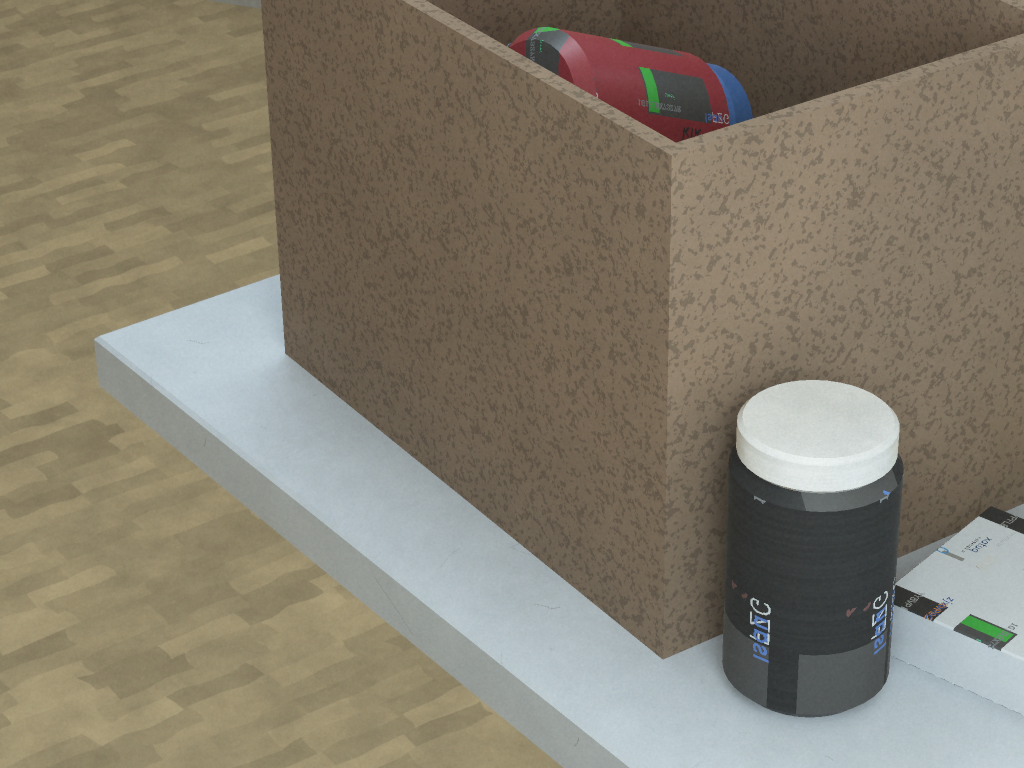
Q: Tell me the distance from the viewpoint to pixel (255, 104). Answer in a sentence.
A: Pixel (255, 104) appears at a camera distance of 146.3 inches.
Q: Based on this photo, what's the distance between pixel (685, 618) and pixel (482, 106)? Answer in a sentence.
A: As the crow flies, pixel (685, 618) to pixel (482, 106) is 8.5 inches.
Q: Assess if pixel (595, 28) is at a larger distance from the camera than pixel (827, 459).
A: Yes
Q: Are the camera and pixel (598, 334) separated by more than 73 inches?
A: No
Q: I wonder if the jar at (811, 547) is further away from the camera than pixel (327, 53).
A: No
